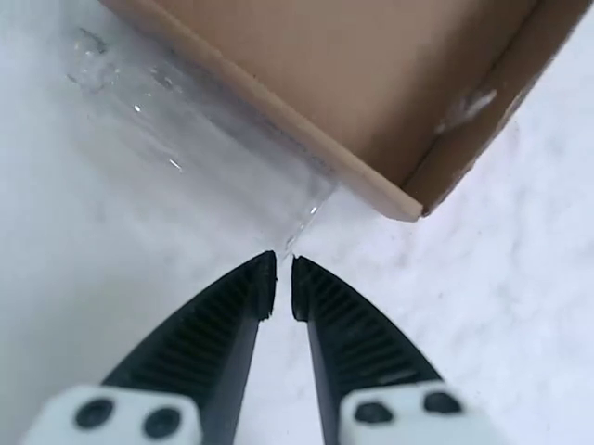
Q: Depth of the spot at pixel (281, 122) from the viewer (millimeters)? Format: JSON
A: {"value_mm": 153}
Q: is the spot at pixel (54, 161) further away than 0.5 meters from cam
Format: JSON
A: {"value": false}
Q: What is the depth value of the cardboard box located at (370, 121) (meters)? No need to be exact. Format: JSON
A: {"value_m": 0.19}
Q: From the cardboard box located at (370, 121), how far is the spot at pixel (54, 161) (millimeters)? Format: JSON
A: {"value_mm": 146}
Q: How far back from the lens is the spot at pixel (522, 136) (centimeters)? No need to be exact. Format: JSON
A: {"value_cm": 20}
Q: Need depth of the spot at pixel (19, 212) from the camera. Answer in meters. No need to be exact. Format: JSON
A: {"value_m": 0.19}
